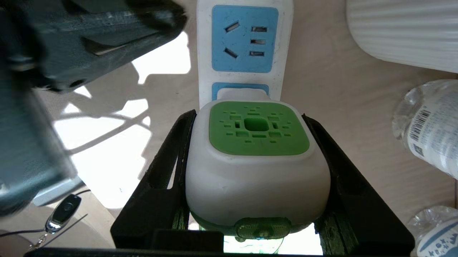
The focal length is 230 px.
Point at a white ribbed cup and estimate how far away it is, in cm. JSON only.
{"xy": [404, 31], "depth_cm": 12.8}
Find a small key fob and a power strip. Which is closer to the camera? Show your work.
Small key fob: pixel (64, 212), depth: about 38.9 cm
Power strip: pixel (245, 43), depth: about 13.1 cm
Depths: 13.1 < 38.9
Answer: power strip
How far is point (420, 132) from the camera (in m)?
0.186
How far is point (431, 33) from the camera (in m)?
0.114
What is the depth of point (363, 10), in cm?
15.3
